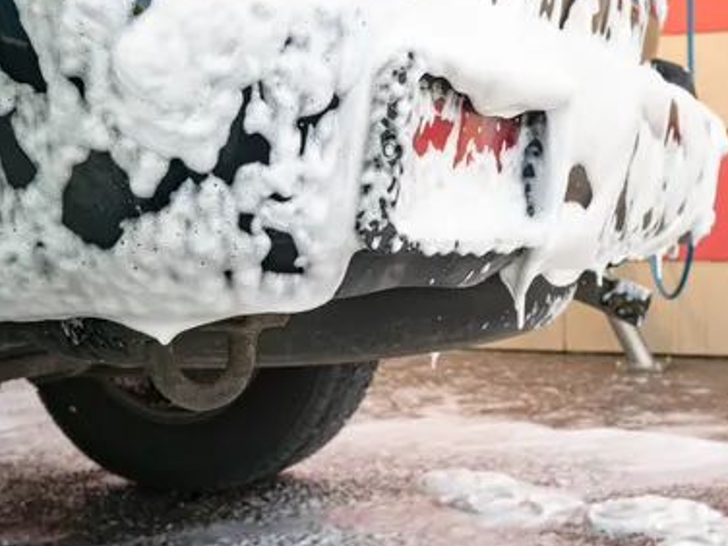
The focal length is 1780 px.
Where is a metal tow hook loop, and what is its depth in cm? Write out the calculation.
Position in the image: (223, 382)
Edge pixels: (157, 390), (268, 324)
Span in pixels = sqrt((268 - 157)**2 + (390 - 324)**2) = 129 px
Physical span ~ 13.8 cm
Depth = focal length * physical span / span in pixels = 1780 * 13.8 / 129 = 190.4 cm
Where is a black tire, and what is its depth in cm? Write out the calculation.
Position in the image: (210, 436)
Edge pixels: (70, 436), (357, 409)
Span in pixels = sqrt((357 - 70)**2 + (436 - 409)**2) = 288 px
Physical span ~ 43.0 cm
Depth = focal length * physical span / span in pixels = 1780 * 43.0 / 288 = 265.8 cm
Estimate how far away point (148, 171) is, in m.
1.740
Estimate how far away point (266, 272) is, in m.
1.764
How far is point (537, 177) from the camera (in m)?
1.980
